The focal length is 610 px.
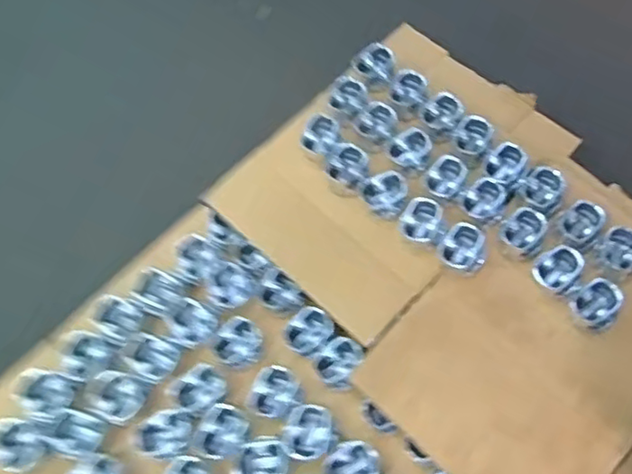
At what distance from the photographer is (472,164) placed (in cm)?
104.5

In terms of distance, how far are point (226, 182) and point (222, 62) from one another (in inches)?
8.12

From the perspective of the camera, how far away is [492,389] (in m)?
0.879

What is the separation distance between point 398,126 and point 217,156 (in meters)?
0.326

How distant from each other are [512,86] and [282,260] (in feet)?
1.814

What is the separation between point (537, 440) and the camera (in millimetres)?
835

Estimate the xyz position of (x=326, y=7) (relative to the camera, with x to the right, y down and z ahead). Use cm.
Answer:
(2.3, -39.0, 104.4)

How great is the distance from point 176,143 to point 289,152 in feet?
0.627

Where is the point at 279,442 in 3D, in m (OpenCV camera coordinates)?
(-0.047, 0.306, 0.946)

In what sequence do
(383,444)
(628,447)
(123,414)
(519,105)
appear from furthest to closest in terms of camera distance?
1. (519,105)
2. (123,414)
3. (383,444)
4. (628,447)

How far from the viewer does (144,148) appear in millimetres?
1087

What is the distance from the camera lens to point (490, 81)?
116.2 cm

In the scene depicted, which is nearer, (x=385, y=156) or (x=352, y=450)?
(x=352, y=450)

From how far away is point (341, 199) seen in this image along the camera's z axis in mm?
1077

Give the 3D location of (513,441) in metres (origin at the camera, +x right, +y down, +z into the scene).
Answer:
(0.280, 0.288, 0.840)

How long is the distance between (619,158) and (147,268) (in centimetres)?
90.0

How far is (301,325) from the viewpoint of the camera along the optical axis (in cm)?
100.9

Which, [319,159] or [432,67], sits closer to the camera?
[319,159]

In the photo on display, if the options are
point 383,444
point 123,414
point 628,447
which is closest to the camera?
point 628,447

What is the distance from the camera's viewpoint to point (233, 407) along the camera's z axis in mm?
992

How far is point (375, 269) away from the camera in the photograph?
1.014 meters

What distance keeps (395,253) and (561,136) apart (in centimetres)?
41.2

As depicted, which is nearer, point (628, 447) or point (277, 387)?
point (628, 447)
